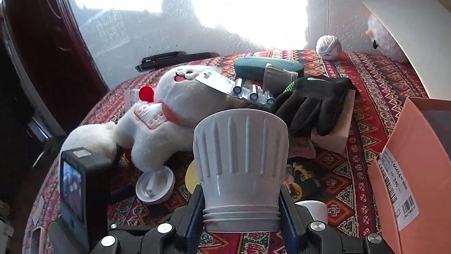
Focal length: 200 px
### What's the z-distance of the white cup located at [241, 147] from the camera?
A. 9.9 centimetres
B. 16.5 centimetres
A

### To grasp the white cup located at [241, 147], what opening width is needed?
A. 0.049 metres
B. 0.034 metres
A

